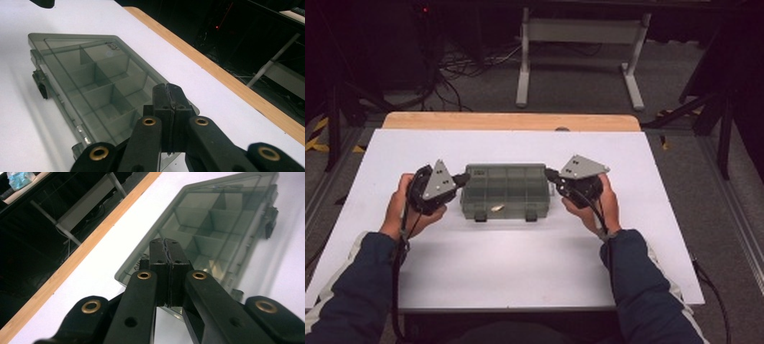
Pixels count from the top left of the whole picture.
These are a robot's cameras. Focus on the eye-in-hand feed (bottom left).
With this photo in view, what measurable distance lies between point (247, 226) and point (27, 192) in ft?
3.539

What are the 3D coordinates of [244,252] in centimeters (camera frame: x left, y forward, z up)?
(-9.3, 15.6, 0.6)

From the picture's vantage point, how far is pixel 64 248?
180.7 centimetres

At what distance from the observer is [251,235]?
0.163 m

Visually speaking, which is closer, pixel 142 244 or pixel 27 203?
pixel 142 244

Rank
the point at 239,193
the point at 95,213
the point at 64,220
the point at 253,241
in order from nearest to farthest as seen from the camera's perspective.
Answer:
1. the point at 253,241
2. the point at 239,193
3. the point at 64,220
4. the point at 95,213

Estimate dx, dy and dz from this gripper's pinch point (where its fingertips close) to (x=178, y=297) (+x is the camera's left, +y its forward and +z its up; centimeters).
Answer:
(-0.5, -2.4, -2.0)

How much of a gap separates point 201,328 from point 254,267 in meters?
0.155

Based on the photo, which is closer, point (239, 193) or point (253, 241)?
point (253, 241)

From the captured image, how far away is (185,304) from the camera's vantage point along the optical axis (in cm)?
8.4

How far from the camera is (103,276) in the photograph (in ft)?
0.954

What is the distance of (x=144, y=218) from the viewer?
0.347m

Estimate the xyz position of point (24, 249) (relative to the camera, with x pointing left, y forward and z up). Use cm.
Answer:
(101.7, 123.2, 6.6)

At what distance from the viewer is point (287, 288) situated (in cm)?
16.0

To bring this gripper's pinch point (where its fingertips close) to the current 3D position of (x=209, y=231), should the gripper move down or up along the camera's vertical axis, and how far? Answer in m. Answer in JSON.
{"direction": "up", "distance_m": 0.041}

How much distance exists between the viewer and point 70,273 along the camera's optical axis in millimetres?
374

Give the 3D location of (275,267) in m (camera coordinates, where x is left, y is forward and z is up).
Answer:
(-0.140, 0.176, -0.011)

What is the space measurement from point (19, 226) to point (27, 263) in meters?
0.332

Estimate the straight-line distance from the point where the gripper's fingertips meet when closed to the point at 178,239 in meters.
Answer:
0.116

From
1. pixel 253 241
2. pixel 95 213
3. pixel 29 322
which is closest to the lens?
pixel 253 241

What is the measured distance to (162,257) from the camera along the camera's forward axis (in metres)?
0.089

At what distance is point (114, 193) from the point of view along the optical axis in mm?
2188

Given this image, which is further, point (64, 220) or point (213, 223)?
point (64, 220)

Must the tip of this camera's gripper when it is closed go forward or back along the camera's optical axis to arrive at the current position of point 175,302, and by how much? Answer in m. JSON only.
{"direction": "back", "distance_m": 0.024}

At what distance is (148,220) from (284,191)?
232 millimetres

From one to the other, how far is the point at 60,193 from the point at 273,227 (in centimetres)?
180.9
